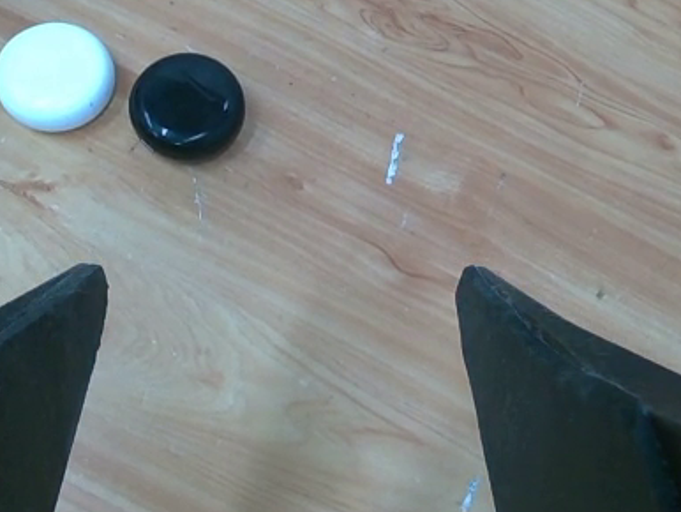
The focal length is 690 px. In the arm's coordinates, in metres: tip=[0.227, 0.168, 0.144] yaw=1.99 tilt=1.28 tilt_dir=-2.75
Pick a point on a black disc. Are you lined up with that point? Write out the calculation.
Black disc: pixel (186, 97)
Going straight down, the gripper lands at: (254, 378)
Offset right in the image ≈ -0.033 m
Offset up in the image ≈ 0.111 m
Image right, in the arm's axes = (cos(yaw), sin(yaw)) = (cos(1.99), sin(1.99)) = (-0.407, 0.913)
Image up, in the arm's axes = (-sin(yaw), cos(yaw)) = (-0.913, -0.407)
Move = offset right × image right + offset up × image up = -0.033 × (-0.407, 0.913) + 0.111 × (-0.913, -0.407) = (-0.088, -0.075) m
Goal = tip + move = (0.227, 0.168) + (-0.088, -0.075) = (0.139, 0.093) m
Distance to move = √((-0.088)² + (-0.075)²) = 0.116 m
Lined up (within 0.02 m)? 0.116 ≥ 0.02, so no
